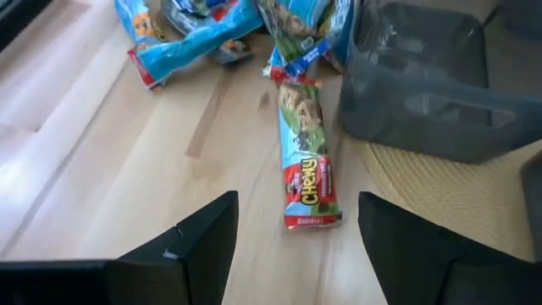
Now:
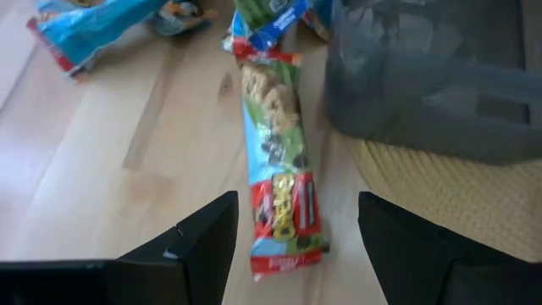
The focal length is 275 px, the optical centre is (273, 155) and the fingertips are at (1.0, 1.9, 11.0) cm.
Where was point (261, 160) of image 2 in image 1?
[292, 149]
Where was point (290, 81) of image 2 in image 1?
[314, 97]
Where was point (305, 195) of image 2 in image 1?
[325, 173]
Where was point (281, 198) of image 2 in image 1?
[308, 174]
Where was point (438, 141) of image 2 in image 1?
[423, 142]
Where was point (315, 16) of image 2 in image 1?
[333, 55]
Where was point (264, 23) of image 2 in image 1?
[296, 57]
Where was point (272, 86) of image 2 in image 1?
[301, 100]
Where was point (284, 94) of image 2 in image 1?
[311, 105]
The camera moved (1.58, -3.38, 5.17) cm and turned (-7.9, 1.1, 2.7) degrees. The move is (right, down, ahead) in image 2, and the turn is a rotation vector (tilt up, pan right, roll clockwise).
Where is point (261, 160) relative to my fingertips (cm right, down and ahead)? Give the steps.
In image 1: (292, 149)
Lens distortion: small
With the camera's turn undone = (292, 149) rotated by (7.9, -1.1, -2.7) degrees = (286, 110)
Disparity in y = 110 - 160 = -50 px
Pixels from centre = 110 - 155 = -45 px
Depth = (focal length * move down - pixels from centre * move ahead) / disparity = (275 * (-3.38) - (-45) * 5.17) / (-50) = (-929.5 - (-232.65)) / (-50) = -696.85 / (-50) = 13.9 cm
Right of the camera = (x - centre x) * depth / focal length = (261 - 273) * 13.9 / 275 = -0.6 cm
Down from the camera = (y - centre y) * depth / focal length = (160 - 155) * 13.9 / 275 = 0.3 cm
From the fingertips = (right, down, depth) - fingertips = (-0.6, 0.3, 13.9) - (1.0, 1.9, 11.0) = (-1.6, -1.6, 2.9) cm
Is that point where the fingertips would close? no
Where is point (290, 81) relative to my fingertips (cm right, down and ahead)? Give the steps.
In image 1: (314, 97)
Lens distortion: small
With the camera's turn undone = (314, 97) rotated by (7.9, -1.1, -2.7) degrees = (306, 54)
Disparity in y = 54 - 81 = -27 px
Pixels from centre = 54 - 155 = -101 px
Depth = (focal length * move down - pixels from centre * move ahead) / disparity = (275 * (-3.38) - (-101) * 5.17) / (-27) = (-929.5 - (-522.17)) / (-27) = -407.33 / (-27) = 15.1 cm
Right of the camera = (x - centre x) * depth / focal length = (290 - 273) * 15.1 / 275 = 0.9 cm
Down from the camera = (y - centre y) * depth / focal length = (81 - 155) * 15.1 / 275 = -4.1 cm
From the fingertips = (right, down, depth) - fingertips = (0.9, -4.1, 15.1) - (1.0, 1.9, 11.0) = (-0.1, -6.0, 4.1) cm
Is that point where the fingertips would close? no
